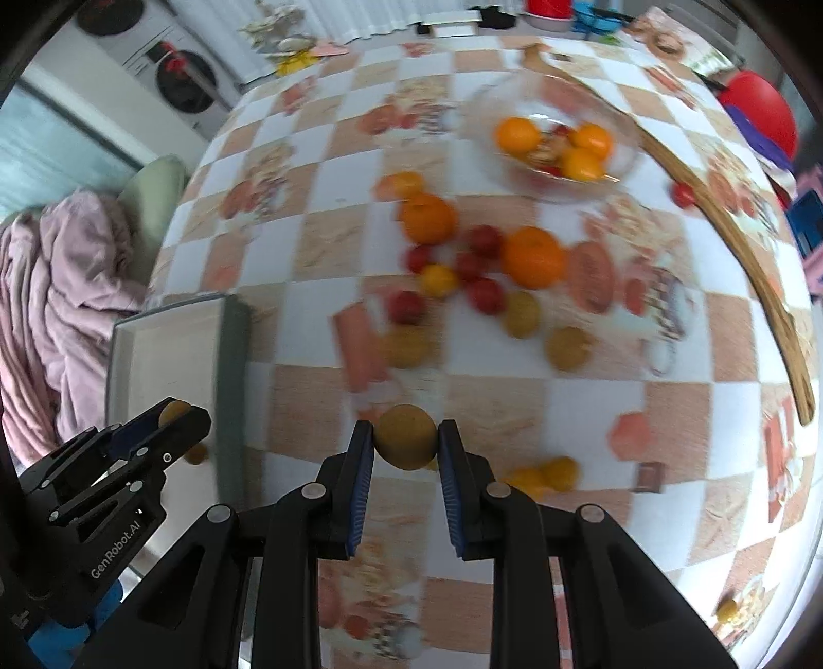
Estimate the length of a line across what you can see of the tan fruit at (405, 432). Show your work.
Real size: about 2.5 cm
Edges: (405, 404), (405, 470)
Apparent size = 470 - 404 = 66 px
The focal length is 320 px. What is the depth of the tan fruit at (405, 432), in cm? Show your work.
Depth = focal length * real size / apparent size = 320 * 2.5 / 66 = 12.1 cm
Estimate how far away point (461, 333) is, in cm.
19.2
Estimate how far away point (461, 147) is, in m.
0.222
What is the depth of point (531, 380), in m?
0.175
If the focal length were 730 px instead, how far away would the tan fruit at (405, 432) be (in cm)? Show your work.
Depth = focal length * real size / apparent size = 730 * 2.5 / 66 = 27.7 cm
